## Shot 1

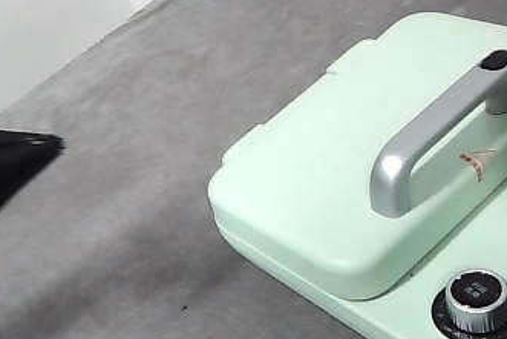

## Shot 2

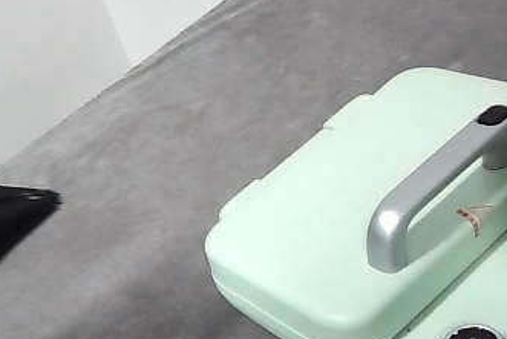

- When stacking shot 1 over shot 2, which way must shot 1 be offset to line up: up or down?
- down
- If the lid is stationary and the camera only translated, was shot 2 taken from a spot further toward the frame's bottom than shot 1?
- no
